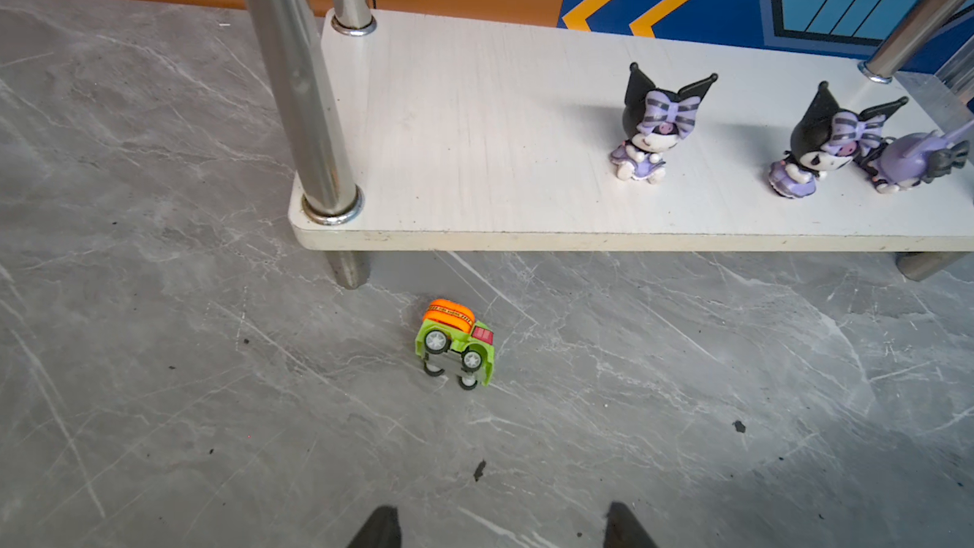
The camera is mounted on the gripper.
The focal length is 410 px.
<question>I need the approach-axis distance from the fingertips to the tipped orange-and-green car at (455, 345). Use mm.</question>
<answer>132 mm</answer>
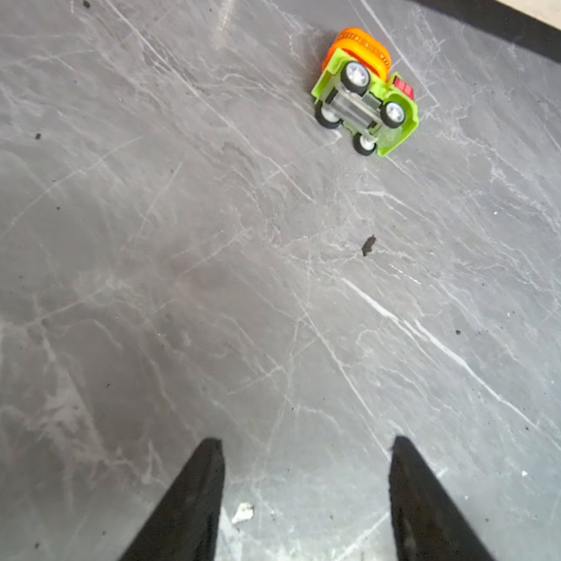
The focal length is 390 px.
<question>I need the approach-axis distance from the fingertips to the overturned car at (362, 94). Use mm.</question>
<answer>115 mm</answer>
